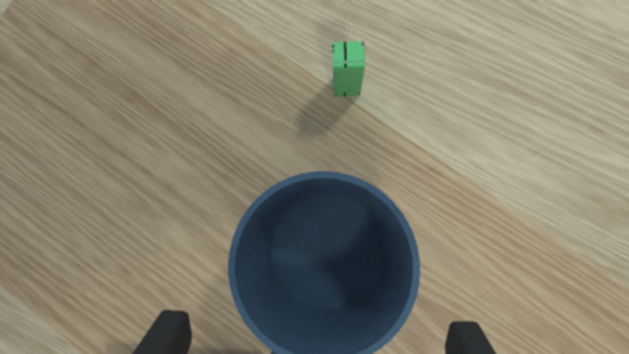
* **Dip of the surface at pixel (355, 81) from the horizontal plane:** 90 deg
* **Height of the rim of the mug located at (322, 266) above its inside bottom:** 6.4 cm
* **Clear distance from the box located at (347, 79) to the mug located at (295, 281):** 5.3 cm
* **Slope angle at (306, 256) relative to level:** 0 deg
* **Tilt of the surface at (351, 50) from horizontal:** 0 deg
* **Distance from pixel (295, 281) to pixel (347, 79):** 11.9 cm
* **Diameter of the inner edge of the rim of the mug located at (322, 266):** 7.6 cm
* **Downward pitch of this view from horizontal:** 84 deg
